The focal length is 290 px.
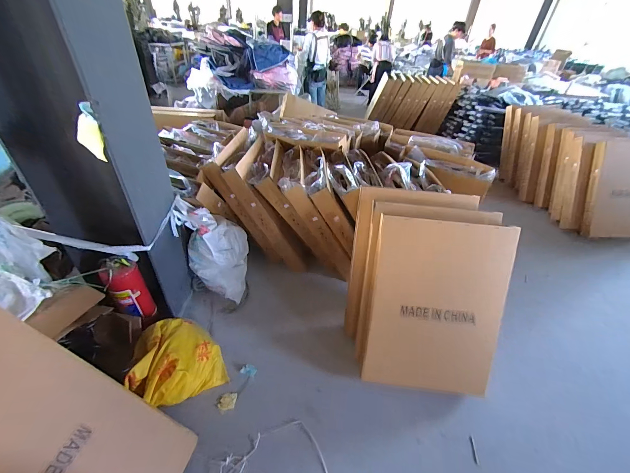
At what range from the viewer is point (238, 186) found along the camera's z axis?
1.77 m

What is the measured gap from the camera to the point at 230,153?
188.4 centimetres

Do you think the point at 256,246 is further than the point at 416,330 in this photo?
Yes

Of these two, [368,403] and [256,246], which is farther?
[256,246]

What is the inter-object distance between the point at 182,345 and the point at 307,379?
25.70 inches

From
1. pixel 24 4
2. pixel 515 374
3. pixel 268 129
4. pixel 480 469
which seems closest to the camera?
pixel 24 4

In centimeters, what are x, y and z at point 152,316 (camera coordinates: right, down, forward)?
(-94.1, 46.2, 165.8)

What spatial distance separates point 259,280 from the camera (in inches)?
78.53

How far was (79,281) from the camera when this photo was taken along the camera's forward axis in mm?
1437

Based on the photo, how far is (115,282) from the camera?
1.34 m

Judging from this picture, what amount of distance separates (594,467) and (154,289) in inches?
89.72

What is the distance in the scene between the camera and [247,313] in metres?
1.79

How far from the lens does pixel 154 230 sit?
1.35 meters

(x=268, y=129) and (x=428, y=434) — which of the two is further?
(x=268, y=129)

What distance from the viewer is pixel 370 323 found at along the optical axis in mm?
1393

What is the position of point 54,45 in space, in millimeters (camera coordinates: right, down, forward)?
(-953, -699, 1045)

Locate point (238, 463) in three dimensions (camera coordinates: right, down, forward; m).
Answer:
(-0.313, 0.934, 1.173)

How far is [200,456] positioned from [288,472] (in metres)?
0.37

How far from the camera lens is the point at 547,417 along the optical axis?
4.369 feet

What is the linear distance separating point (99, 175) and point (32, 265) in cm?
46.5

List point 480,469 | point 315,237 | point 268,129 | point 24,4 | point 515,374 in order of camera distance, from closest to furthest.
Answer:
1. point 24,4
2. point 480,469
3. point 515,374
4. point 315,237
5. point 268,129

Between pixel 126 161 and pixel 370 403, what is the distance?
1531 mm

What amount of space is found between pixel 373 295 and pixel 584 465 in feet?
3.84
